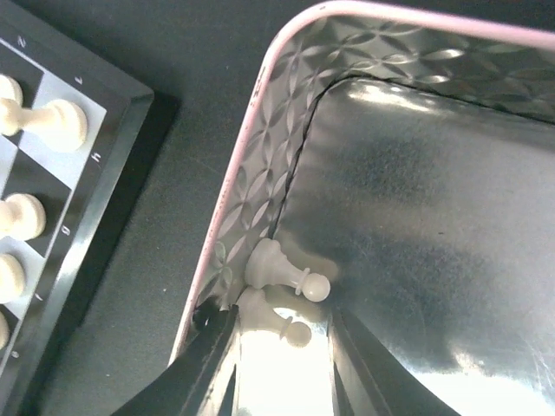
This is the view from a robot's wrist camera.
Prompt: How far is the point at <466, 364> from where the picture was taken? Use millimetres.
Response: 98

Prompt: How far is the point at <436, 158> from where the picture was taken? Use millimetres.
Response: 96

Prompt: How far is the point at <165, 322> from where the picture was taken? Use millimetres.
Response: 135

Prompt: How far is the point at <468, 308> from where the picture was taken? Use millimetres.
Response: 97

Prompt: How far is the point at <166, 166> from where the picture was taken? Use millimetres.
Response: 128

Prompt: How far is the point at <60, 117> from where the picture was taken? Use millimetres.
Response: 112

Prompt: What's the distance to the point at <457, 295> from the camera position? Use millimetres.
Response: 97

